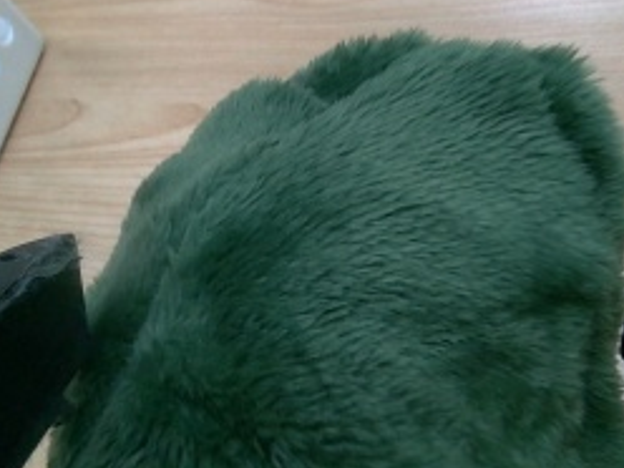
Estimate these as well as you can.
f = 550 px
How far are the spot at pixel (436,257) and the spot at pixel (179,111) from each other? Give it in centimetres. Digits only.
14.0

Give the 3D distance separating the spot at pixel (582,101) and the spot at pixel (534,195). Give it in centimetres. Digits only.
1.5

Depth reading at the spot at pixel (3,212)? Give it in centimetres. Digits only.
19.3

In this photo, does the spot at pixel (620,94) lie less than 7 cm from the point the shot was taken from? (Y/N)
N

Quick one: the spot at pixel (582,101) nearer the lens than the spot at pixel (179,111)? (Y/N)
Y

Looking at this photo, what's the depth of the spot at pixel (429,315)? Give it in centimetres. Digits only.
6.7

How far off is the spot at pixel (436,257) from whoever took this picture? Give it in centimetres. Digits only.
7.4

